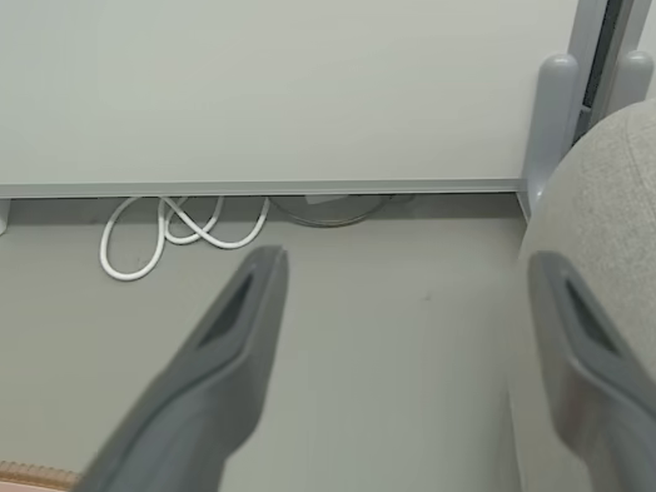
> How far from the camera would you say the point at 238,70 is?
63.5 cm.
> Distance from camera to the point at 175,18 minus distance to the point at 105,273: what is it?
-15.3 cm.
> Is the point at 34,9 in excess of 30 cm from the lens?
Yes.
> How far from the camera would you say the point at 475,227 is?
77.4 cm.
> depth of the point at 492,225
77.6 cm.
